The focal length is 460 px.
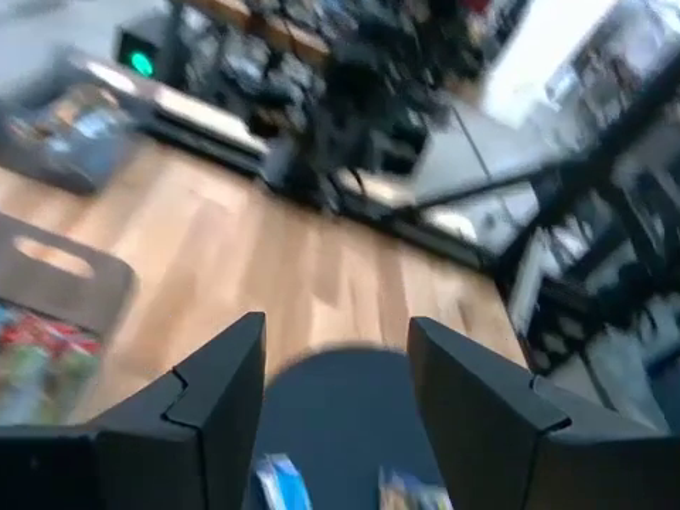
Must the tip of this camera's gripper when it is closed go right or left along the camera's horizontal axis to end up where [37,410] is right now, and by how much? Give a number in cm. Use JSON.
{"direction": "left", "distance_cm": 19.9}

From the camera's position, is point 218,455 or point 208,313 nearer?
point 218,455

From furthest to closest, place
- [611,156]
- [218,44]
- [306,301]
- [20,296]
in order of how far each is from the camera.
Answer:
[218,44] → [611,156] → [306,301] → [20,296]

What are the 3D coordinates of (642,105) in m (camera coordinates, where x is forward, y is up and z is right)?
(0.620, 0.193, 0.389)

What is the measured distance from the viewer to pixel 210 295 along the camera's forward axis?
0.48 meters

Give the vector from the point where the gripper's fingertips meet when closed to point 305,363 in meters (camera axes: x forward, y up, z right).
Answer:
(0.348, -0.088, -0.037)

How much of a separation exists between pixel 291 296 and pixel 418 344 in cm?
44.1

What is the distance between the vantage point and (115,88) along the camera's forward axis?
1.972ft

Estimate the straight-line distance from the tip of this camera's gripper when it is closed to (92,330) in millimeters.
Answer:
320

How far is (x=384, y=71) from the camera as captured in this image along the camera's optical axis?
1.537ft

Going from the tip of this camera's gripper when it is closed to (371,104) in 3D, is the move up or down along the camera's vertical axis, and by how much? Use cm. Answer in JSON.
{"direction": "up", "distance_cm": 17.5}

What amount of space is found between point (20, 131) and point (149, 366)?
29.6cm

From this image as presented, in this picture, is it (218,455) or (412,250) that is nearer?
(218,455)

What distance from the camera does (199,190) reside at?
608 mm

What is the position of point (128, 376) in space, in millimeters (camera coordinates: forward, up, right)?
(367, -101, -176)

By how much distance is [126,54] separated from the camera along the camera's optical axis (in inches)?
75.41

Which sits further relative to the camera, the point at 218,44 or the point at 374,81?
the point at 218,44

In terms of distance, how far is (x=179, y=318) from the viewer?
0.44 meters

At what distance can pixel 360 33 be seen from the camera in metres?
0.50

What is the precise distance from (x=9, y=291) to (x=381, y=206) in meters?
0.54

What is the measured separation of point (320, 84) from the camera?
1.570 ft

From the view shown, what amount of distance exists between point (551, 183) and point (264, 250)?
443 mm

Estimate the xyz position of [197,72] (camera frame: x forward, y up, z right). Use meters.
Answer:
(2.461, 0.997, -0.782)

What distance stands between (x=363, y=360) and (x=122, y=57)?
1982 mm

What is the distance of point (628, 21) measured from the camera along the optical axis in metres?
4.77

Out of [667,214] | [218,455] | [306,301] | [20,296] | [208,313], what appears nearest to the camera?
[218,455]

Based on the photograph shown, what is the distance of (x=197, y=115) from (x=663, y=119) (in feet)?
2.17
